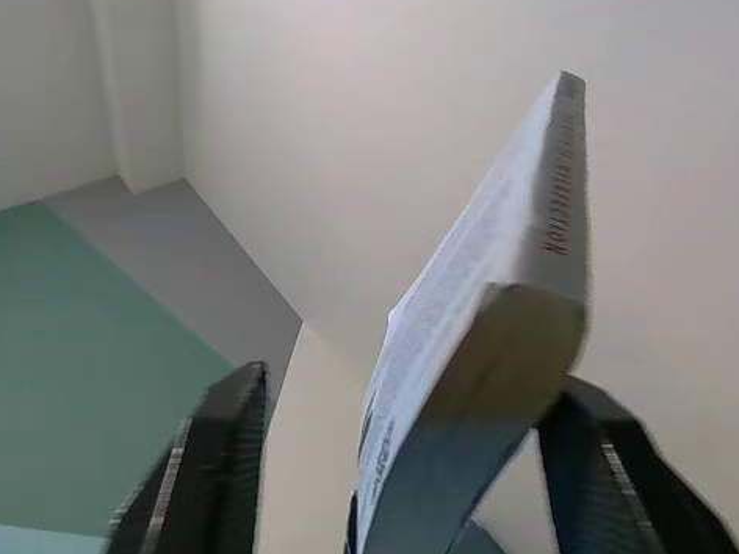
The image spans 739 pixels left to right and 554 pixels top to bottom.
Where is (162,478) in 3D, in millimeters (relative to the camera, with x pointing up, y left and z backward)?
(-24, 25, -75)

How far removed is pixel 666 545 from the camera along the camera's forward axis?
7.0 cm

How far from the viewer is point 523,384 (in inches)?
3.22

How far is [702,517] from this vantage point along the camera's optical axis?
2.89 inches

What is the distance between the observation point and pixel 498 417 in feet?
0.275

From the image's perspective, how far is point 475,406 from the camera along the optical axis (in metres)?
0.083

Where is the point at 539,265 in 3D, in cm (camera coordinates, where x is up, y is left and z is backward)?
(0.1, -2.1, -8.0)

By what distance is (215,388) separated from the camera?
90 mm

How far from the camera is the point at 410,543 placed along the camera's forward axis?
0.095 metres

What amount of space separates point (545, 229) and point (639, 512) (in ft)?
0.122

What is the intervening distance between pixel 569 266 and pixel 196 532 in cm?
5.6

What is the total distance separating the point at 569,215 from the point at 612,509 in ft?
0.131

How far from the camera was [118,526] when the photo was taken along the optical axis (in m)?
0.070

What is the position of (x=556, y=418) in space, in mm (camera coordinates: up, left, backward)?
(-20, -26, -87)

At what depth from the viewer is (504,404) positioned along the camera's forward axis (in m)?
0.083

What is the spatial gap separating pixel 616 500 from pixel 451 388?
24 millimetres
